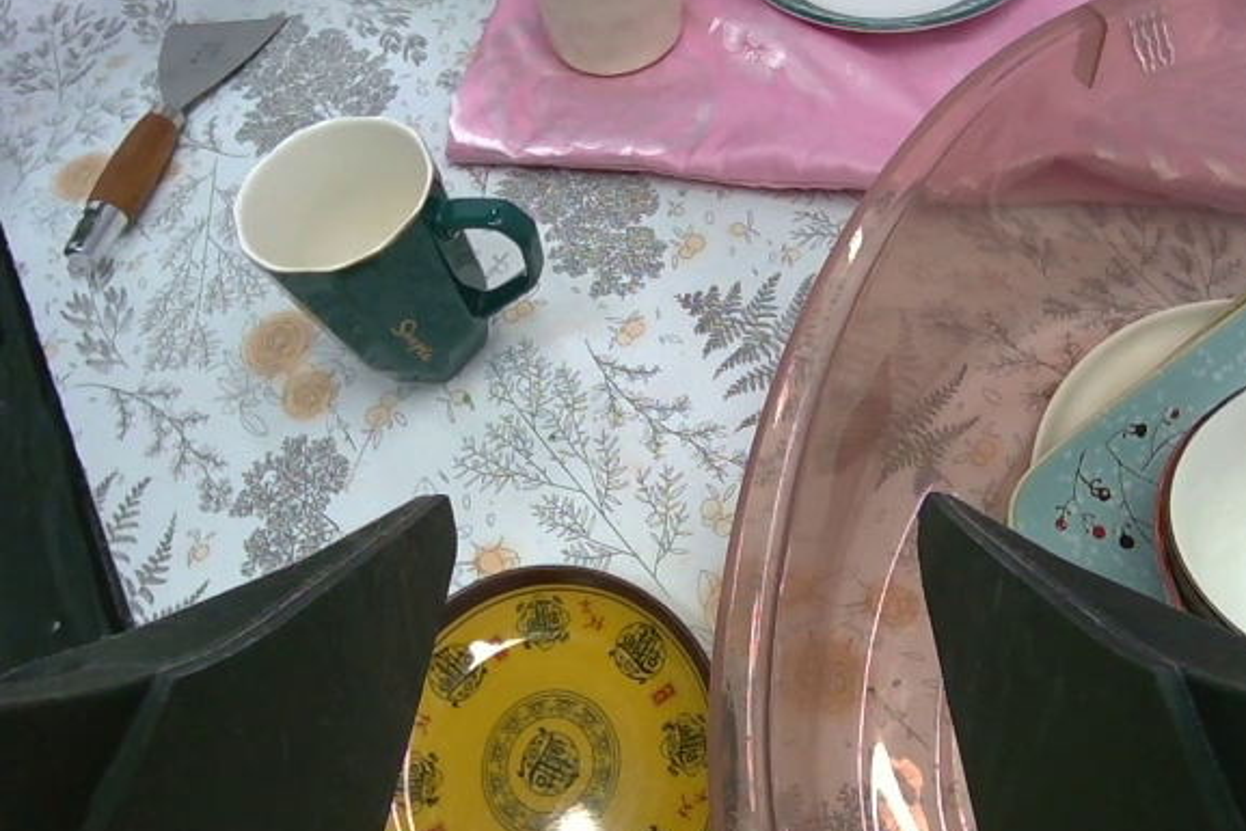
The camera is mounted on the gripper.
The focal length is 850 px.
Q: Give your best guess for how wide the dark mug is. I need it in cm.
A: Approx. 7.7 cm
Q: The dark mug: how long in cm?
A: Approx. 11.7 cm
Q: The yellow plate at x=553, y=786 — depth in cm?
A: Approx. 32.2 cm
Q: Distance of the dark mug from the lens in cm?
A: Approx. 34.7 cm
